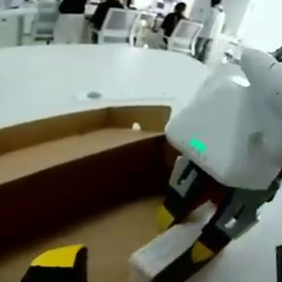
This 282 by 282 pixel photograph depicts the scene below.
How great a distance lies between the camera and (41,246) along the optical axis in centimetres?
21.4

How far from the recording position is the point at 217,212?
0.17 m

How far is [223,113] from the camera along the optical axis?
0.10 metres

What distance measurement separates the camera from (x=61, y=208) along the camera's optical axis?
0.781 ft

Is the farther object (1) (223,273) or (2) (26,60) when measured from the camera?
(2) (26,60)

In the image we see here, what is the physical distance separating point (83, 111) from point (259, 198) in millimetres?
316

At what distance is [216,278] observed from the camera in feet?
0.70

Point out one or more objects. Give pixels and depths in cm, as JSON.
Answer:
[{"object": "white tabletop", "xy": [21, 91], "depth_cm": 50.0}, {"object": "flat white packet", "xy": [166, 252], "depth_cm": 18.1}, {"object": "open cardboard shoe box", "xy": [41, 176], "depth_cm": 20.2}]

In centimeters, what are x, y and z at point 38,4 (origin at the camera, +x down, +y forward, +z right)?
(-181.8, 232.3, -148.0)

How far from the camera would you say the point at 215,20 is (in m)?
3.06

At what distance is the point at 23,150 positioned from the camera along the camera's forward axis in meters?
0.31

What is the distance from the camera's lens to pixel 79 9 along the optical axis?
2393mm

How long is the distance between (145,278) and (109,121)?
0.29 m

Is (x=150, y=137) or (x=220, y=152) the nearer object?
(x=220, y=152)

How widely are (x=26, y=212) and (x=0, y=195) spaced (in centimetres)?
4.0

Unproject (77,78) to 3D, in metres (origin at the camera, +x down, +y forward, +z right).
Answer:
(-0.185, 0.620, -0.195)

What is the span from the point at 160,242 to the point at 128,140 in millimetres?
126

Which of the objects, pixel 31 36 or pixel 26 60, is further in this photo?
pixel 31 36
